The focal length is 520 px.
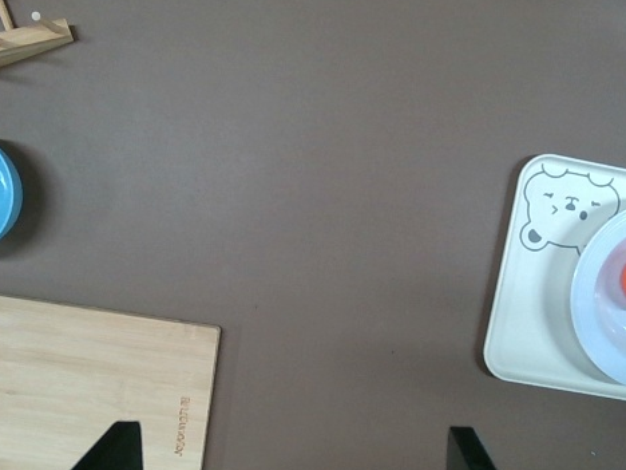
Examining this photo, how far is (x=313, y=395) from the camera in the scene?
60.0 centimetres

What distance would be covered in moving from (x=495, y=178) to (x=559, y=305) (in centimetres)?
16.9

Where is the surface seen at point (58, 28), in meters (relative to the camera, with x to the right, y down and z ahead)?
(-0.272, -0.219, 0.567)

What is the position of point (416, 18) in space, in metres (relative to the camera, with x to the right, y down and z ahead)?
(0.118, -0.246, 0.594)

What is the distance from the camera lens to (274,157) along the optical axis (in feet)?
1.952

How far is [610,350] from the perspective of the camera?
23.55 inches

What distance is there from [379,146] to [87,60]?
340mm

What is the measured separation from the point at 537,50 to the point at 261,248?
1.281ft

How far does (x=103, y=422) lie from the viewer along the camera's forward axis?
584 mm

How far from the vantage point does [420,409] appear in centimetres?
60.2

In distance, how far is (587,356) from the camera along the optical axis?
59.0 cm

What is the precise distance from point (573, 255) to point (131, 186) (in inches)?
20.34

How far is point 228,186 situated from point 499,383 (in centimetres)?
39.3

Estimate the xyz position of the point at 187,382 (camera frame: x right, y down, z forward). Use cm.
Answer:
(-14.1, 16.7, 58.3)

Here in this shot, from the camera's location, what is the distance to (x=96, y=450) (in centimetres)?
12.8

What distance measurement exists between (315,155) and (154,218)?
196 mm

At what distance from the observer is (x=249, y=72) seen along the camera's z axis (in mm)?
593

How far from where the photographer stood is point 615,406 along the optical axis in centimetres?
60.3
